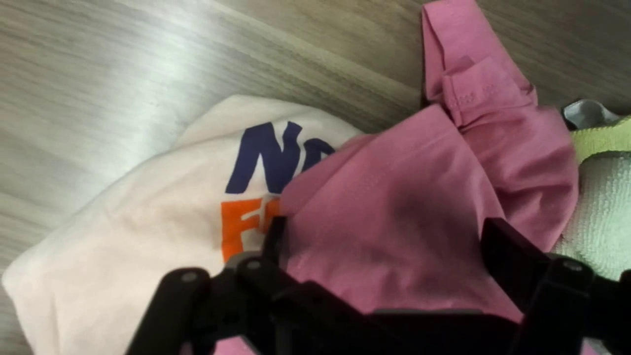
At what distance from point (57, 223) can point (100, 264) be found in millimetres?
64

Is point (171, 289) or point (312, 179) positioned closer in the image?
point (171, 289)

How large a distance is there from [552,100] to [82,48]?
0.28 m

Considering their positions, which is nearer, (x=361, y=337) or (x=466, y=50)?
(x=361, y=337)

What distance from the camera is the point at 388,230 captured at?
154 mm

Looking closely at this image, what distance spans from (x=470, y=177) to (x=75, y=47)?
0.21 meters

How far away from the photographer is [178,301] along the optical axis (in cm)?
9.6

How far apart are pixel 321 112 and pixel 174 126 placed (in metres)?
0.08

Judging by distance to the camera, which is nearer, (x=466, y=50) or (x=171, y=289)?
(x=171, y=289)

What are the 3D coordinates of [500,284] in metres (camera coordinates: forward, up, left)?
(0.145, -0.042, -0.073)

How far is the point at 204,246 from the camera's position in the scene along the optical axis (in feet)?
0.53

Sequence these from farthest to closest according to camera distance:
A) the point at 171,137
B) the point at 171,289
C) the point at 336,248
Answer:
1. the point at 171,137
2. the point at 336,248
3. the point at 171,289

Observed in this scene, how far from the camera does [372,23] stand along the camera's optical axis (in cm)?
20.7

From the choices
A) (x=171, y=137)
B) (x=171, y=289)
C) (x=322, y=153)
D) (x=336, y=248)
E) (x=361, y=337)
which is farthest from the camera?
(x=171, y=137)

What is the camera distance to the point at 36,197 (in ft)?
0.64

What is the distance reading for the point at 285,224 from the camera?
0.480 feet

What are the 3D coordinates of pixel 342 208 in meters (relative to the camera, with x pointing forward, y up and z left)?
(0.155, -0.013, -0.011)

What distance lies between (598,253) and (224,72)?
8.64 inches

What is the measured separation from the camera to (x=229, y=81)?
0.659 ft

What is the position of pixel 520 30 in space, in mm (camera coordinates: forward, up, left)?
(220, 90, -124)

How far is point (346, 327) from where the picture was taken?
0.268ft

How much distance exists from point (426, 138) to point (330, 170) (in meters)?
0.05

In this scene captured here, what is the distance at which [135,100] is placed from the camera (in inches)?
7.69
